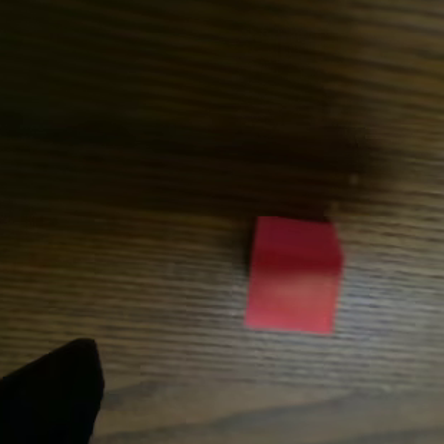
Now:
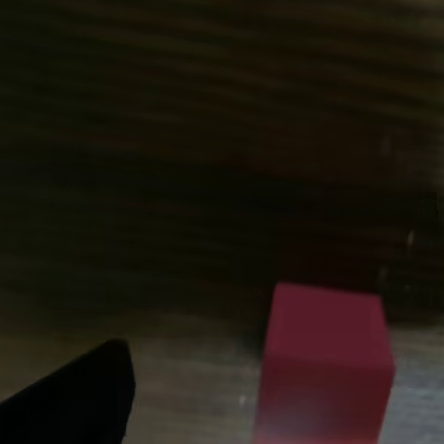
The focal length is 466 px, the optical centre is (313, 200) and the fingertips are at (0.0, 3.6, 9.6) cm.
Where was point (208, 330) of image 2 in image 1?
[207, 256]
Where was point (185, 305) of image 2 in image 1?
[190, 236]
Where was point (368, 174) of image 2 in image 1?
[322, 132]
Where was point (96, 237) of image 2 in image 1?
[124, 183]
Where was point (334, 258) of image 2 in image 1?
[298, 196]
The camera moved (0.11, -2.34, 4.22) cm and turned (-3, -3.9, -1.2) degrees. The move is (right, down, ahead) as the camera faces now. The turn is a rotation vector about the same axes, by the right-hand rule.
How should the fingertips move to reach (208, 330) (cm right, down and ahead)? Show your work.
Match in image 1: (207, 256)
Lens distortion: small
With the camera's turn undone = (207, 256) rotated by (3, 3.9, 1.2) degrees = (239, 229)
Parallax in y = 229 - 330 = -101 px
Pixels from centre = 229 - 200 = 29 px
Depth = (focal length · move down - pixels from centre · move ahead) / parallax = (466 · (-2.34) - 29 · 4.22) / (-101) = (-1090.44 - 122.38) / (-101) = -1212.82 / (-101) = 12.0 cm
Right of the camera = (x - centre x) · depth / focal length = (208 - 313) · 12.0 / 466 = -2.7 cm
Down from the camera = (y - centre y) · depth / focal length = (330 - 200) · 12.0 / 466 = 3.3 cm
From the fingertips = (right, down, depth) - fingertips = (-2.7, 3.3, 12.0) - (0.0, 3.6, 9.6) = (-2.7, -0.3, 2.4) cm
Between the fingers? no
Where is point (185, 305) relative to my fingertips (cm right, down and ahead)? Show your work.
Match in image 1: (190, 236)
Lens distortion: small
With the camera's turn undone = (190, 236) rotated by (3, 3.9, 1.2) degrees = (223, 209)
Parallax in y = 209 - 305 = -96 px
Pixels from centre = 209 - 200 = 9 px
Depth = (focal length · move down - pixels from centre · move ahead) / parallax = (466 · (-2.34) - 9 · 4.22) / (-96) = (-1090.44 - 37.98) / (-96) = -1128.42 / (-96) = 11.8 cm
Right of the camera = (x - centre x) · depth / focal length = (185 - 313) · 11.8 / 466 = -3.2 cm
Down from the camera = (y - centre y) · depth / focal length = (305 - 200) · 11.8 / 466 = 2.7 cm
From the fingertips = (right, down, depth) - fingertips = (-3.2, 2.7, 11.8) - (0.0, 3.6, 9.6) = (-3.2, -0.9, 2.2) cm
Between the fingers? no
